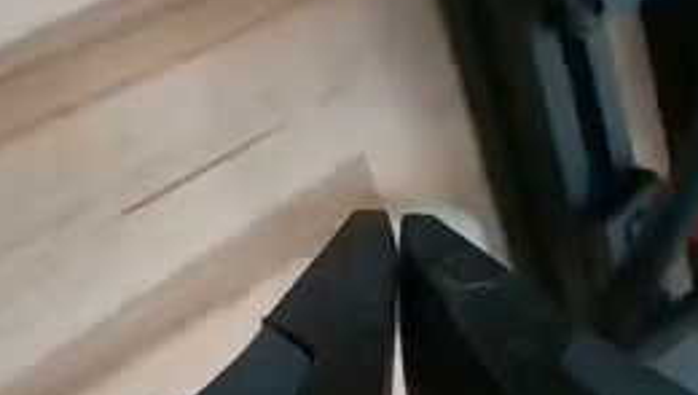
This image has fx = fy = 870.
The additional distance from the camera to point (677, 44), beyond point (151, 390), is 5.0 cm.
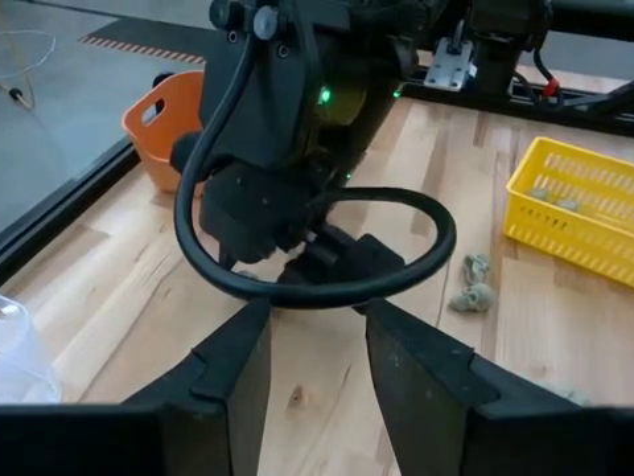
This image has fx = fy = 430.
The additional distance from the camera to point (550, 120), beyond point (108, 202), is 15.3 cm.
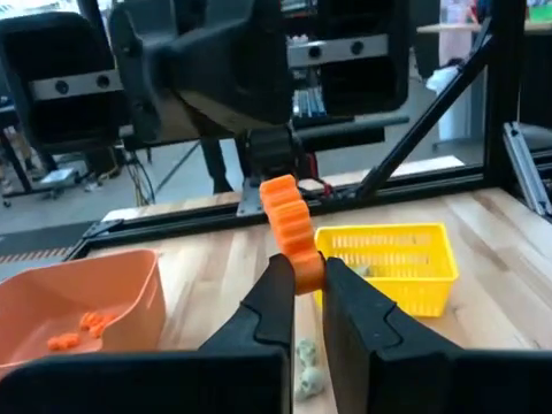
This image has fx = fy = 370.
The additional distance from the camera to point (5, 253), beyond point (340, 293), is 275.9 cm.
